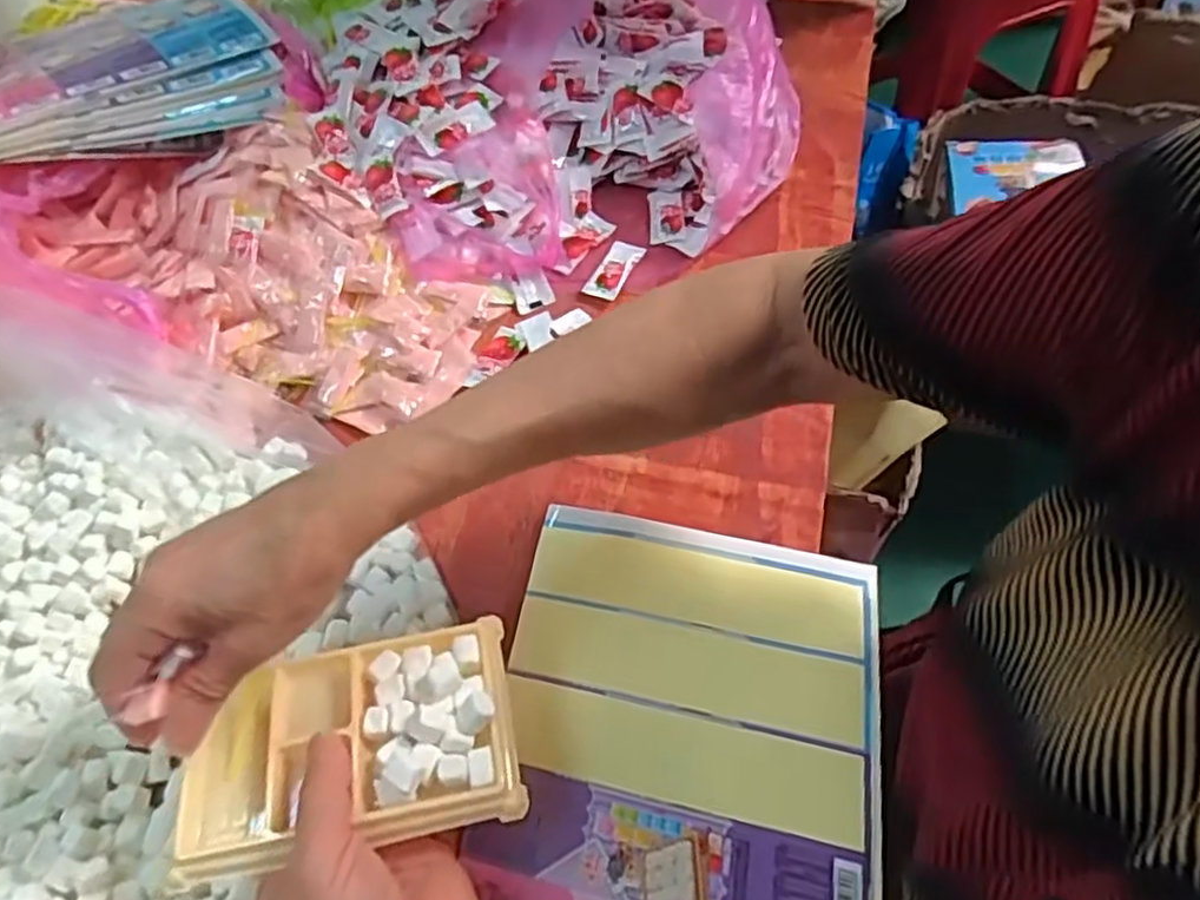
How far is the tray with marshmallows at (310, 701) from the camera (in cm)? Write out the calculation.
Opposite edges: (180, 785), (513, 717)
Real size ≈ 14.0 cm
Size in pixels = √((513 − 180)² + (785 − 717)²) = 340 px
Focal length ≈ 790 px
Distance from the camera = focal length × real size / size in pixels = 790 × 14.0 / 340 = 32.5 cm
